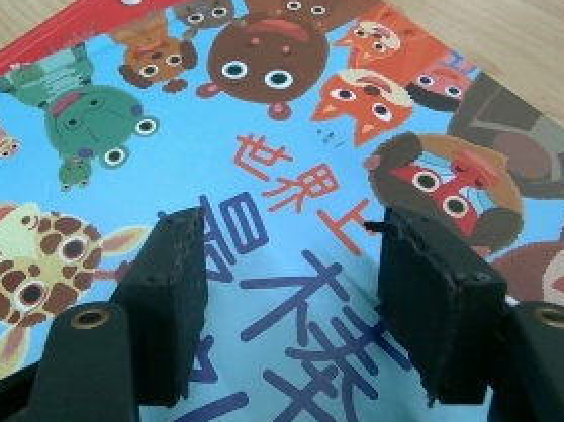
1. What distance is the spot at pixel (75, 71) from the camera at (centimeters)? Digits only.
15.0
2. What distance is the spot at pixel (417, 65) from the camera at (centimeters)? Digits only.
15.4
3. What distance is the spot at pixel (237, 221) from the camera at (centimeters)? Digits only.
11.8
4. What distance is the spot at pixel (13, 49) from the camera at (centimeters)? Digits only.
17.2
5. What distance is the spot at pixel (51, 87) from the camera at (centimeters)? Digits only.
14.5
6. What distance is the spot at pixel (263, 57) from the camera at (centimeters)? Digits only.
15.5
